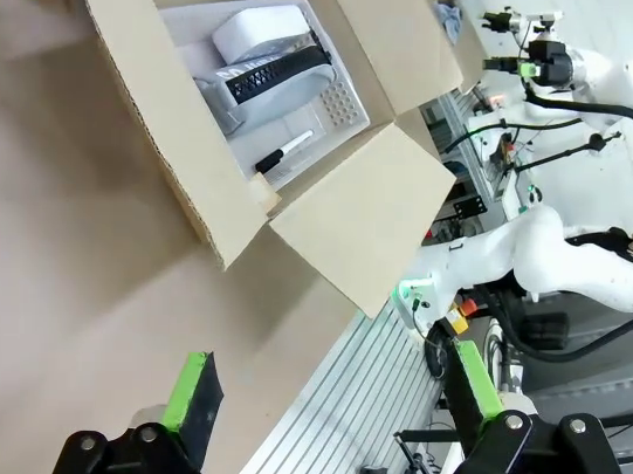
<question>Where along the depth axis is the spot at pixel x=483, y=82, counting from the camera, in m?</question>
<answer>2.246 m</answer>
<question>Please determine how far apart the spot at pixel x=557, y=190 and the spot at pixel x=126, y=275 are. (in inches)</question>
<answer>130.6 in</answer>
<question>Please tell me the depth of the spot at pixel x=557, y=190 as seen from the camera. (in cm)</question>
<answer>293.9 cm</answer>
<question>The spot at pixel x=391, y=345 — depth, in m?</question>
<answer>0.923 m</answer>
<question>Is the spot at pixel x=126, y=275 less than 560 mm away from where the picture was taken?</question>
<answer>yes</answer>
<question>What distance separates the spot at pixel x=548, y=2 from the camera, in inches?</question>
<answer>94.5 in</answer>
